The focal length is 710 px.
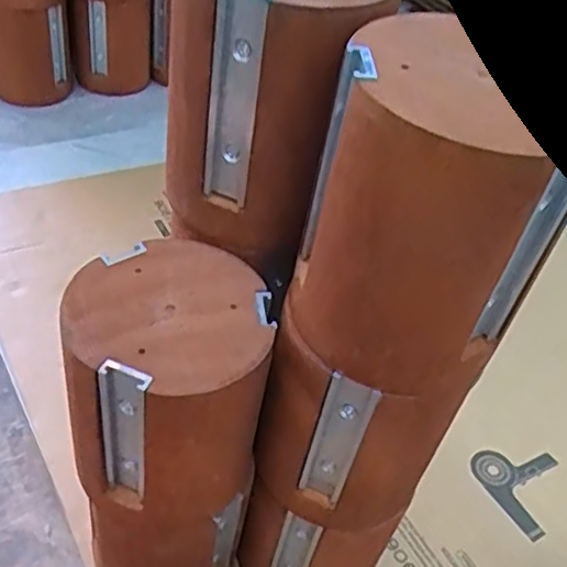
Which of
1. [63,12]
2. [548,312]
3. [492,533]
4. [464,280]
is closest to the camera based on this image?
[464,280]

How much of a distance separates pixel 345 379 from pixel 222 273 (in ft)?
0.212

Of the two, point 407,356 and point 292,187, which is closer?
point 407,356

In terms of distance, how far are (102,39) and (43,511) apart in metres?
0.526

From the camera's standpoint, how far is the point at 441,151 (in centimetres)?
18.6

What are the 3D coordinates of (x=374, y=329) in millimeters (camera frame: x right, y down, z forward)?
(30, 15, 233)

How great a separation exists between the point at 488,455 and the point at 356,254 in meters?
0.304

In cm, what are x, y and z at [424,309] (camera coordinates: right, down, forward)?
(4.4, 0.8, 22.2)

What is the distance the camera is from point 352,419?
0.268 m

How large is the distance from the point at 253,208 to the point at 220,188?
0.015 m

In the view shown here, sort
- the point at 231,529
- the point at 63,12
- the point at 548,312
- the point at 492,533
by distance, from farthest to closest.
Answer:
the point at 63,12, the point at 548,312, the point at 492,533, the point at 231,529

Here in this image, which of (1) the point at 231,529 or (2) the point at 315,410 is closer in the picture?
(2) the point at 315,410

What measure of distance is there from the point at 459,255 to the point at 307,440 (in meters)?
0.112

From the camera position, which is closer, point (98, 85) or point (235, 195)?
point (235, 195)

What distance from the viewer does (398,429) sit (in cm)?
26.1

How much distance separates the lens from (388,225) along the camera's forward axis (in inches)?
8.23

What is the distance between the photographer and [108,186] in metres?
0.632

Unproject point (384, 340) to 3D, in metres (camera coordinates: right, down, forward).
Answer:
(0.033, 0.019, 0.234)

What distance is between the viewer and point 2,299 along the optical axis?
0.515m

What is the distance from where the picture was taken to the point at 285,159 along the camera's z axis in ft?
0.872

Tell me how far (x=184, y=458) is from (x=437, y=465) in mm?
253

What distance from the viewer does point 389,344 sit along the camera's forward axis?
0.234m

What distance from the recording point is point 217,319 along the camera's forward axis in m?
0.259
